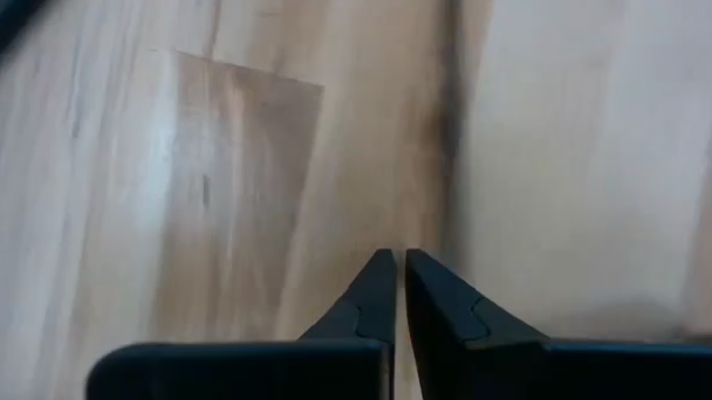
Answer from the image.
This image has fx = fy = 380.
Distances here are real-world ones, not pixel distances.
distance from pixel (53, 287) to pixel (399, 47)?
It comes to 4.5 in.
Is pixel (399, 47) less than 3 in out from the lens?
No.
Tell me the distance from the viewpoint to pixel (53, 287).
Its depth is about 4.0 in.
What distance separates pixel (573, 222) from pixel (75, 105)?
It comes to 5.8 in.
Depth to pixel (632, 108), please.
It's roughly 4.7 in from the lens.
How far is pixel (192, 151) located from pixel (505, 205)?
My estimate is 3.6 in.
